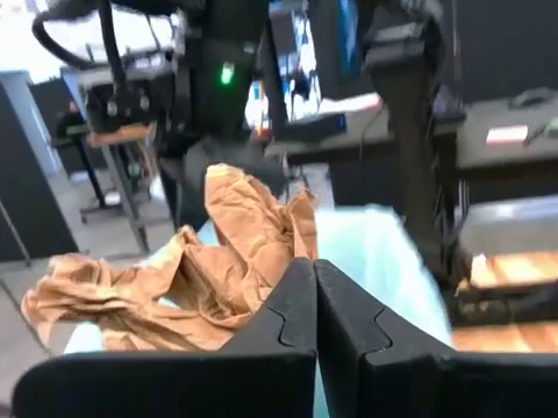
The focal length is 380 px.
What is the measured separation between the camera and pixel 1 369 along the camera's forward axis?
81.79 inches

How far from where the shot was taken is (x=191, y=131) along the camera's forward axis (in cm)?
25.6

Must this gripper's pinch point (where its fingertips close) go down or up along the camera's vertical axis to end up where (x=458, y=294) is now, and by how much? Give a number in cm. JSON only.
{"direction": "down", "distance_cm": 11.2}

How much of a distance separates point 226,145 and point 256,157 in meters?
0.024

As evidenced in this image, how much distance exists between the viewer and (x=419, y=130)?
0.437m

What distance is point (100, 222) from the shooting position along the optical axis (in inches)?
161.58

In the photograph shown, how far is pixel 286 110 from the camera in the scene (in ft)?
3.252

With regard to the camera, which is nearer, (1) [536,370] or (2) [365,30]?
(1) [536,370]

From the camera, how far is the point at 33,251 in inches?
121.53

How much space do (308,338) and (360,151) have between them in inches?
37.11

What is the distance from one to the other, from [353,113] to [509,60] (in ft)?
5.350

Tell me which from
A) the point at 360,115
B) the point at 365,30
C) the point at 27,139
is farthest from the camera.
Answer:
the point at 27,139

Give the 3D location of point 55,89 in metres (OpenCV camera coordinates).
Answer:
(-2.026, -1.079, 3.422)

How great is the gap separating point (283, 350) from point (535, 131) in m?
0.962

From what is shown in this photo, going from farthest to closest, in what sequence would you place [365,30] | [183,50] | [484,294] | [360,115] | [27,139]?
[27,139]
[360,115]
[484,294]
[365,30]
[183,50]

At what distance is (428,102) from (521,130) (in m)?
0.559

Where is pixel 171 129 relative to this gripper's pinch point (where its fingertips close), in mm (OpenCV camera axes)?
(-84, -74, 145)

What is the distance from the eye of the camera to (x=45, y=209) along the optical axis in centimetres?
293.0

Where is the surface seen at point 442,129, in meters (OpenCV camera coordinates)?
(0.378, -0.184, 0.865)

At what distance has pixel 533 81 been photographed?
216.4cm

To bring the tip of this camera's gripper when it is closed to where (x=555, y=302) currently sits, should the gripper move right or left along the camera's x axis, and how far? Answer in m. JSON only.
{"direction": "right", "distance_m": 0.377}

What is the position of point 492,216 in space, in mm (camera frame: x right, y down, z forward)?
(1381, 49, 2401)

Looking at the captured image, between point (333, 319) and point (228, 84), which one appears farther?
point (228, 84)

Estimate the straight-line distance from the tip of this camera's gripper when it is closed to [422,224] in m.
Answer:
0.425

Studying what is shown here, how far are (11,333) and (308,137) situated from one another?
98.36 inches

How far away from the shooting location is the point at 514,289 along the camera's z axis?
59.0 centimetres

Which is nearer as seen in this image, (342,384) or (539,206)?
(342,384)
